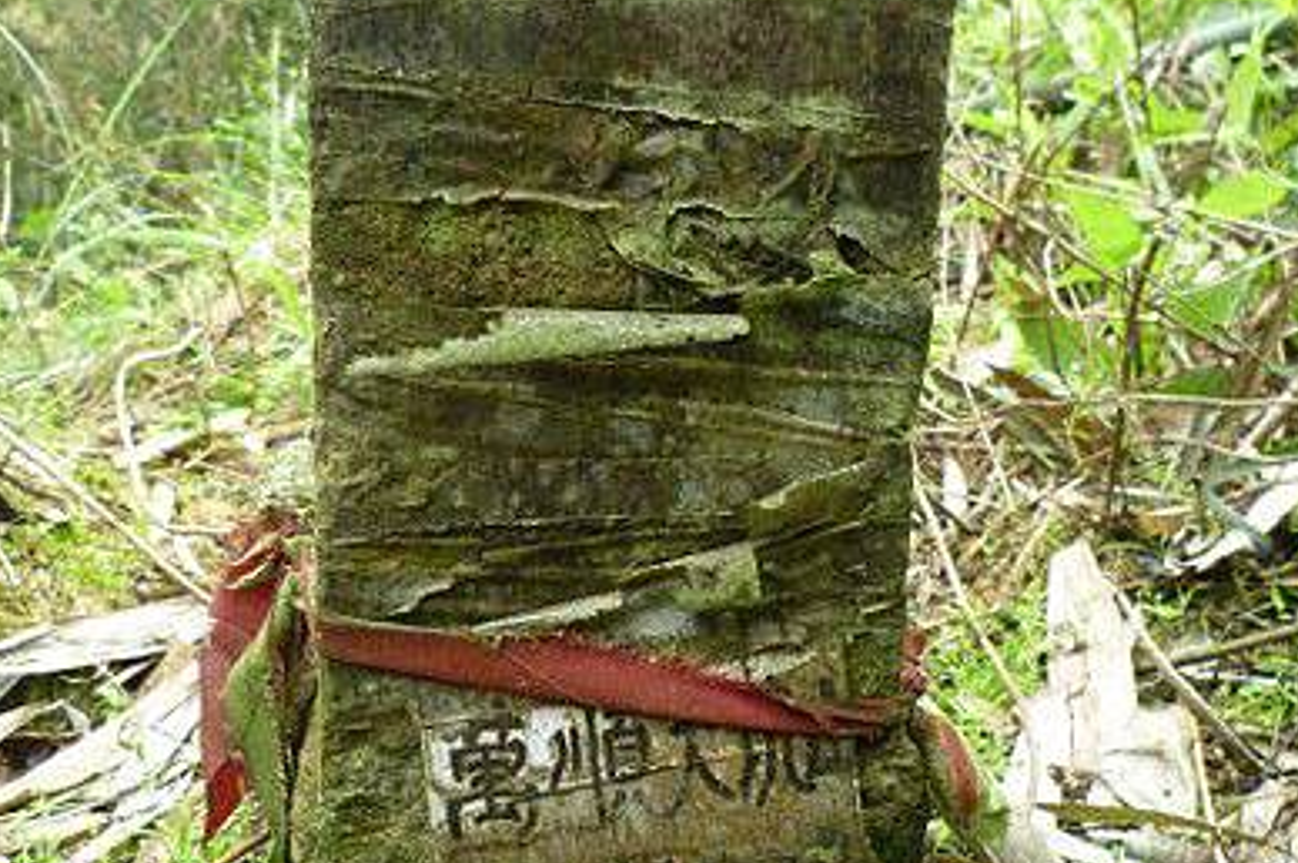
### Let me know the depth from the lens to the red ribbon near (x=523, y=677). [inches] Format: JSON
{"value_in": 22.6}

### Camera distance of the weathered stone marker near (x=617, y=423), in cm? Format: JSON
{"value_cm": 57.1}

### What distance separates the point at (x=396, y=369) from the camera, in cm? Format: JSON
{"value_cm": 55.8}

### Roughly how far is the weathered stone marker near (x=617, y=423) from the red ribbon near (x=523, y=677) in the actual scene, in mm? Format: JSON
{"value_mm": 62}

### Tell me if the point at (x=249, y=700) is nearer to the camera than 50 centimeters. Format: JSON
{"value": false}

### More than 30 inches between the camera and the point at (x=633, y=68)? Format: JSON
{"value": false}

